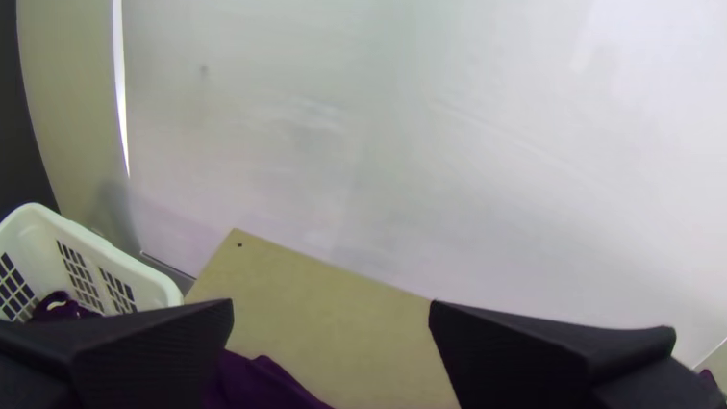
point [488, 379] depth from viewpoint - 7 cm
point [530, 97] depth from viewpoint - 39 cm
point [109, 236] range from camera - 83 cm
point [431, 4] distance from viewpoint - 36 cm
camera depth of point [590, 364] - 4 cm
